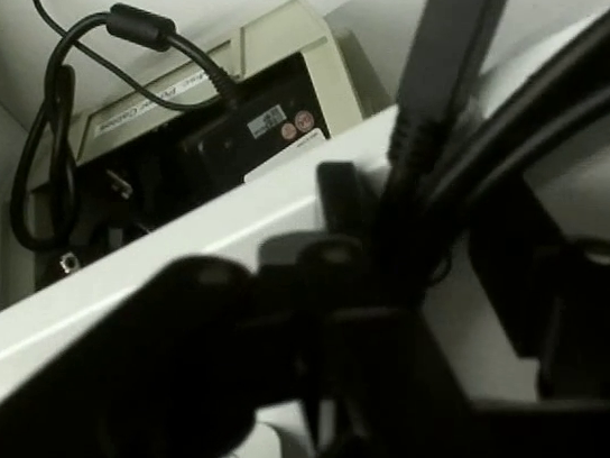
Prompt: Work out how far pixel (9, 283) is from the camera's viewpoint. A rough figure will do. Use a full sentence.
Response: The image puts pixel (9, 283) at a depth of 18 inches.

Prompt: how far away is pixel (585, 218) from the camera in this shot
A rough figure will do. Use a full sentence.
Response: Pixel (585, 218) has a depth from the camera of 7 inches.

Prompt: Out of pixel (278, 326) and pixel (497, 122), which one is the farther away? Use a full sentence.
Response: Between pixel (278, 326) and pixel (497, 122), the greater distance from the camera belongs to pixel (497, 122).

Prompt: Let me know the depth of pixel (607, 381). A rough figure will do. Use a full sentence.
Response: The camera sees pixel (607, 381) at a depth of 4 inches.

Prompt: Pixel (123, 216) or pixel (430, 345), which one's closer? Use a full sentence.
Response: For pixel (430, 345) versus pixel (123, 216), closer to the camera is pixel (430, 345).

